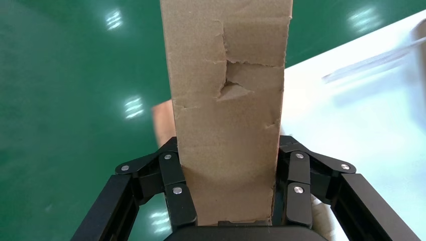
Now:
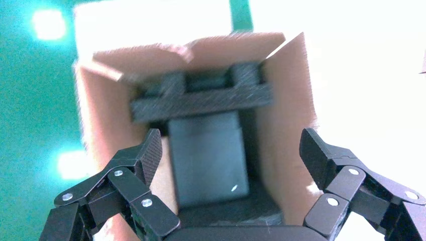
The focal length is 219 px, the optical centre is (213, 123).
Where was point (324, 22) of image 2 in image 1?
[320, 94]
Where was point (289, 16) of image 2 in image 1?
[289, 97]
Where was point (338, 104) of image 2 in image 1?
[350, 157]
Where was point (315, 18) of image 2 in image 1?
[311, 93]
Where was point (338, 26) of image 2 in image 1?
[333, 94]
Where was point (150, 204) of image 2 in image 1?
on the gripper
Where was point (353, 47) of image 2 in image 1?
[351, 107]
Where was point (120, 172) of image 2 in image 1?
on the gripper
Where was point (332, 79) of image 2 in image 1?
[339, 137]
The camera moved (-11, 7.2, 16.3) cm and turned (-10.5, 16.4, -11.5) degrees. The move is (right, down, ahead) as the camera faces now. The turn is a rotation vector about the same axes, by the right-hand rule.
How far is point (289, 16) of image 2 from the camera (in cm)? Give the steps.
Match in image 1: (289, 97)
Lens distortion: small
With the camera's turn undone = (289, 97) rotated by (10.5, -16.4, 11.5) degrees = (233, 67)
Disparity in x = 233 - 289 = -56 px
Pixels from centre = 233 - 213 = 20 px
Depth = (focal length · move right - pixels from centre · move ahead) / disparity = (219 · (-11) - 20 · 16.3) / (-56) = (-2409 - 326) / (-56) = -2735 / (-56) = 48.8 cm
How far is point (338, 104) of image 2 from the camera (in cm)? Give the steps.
Match in image 1: (350, 157)
Lens distortion: small
With the camera's turn undone = (350, 157) rotated by (10.5, -16.4, 11.5) degrees = (269, 132)
Disparity in x = 269 - 338 = -69 px
Pixels from centre = 269 - 213 = 56 px
Depth = (focal length · move right - pixels from centre · move ahead) / disparity = (219 · (-11) - 56 · 16.3) / (-69) = (-2409 - 912.8) / (-69) = -3321.8 / (-69) = 48.1 cm
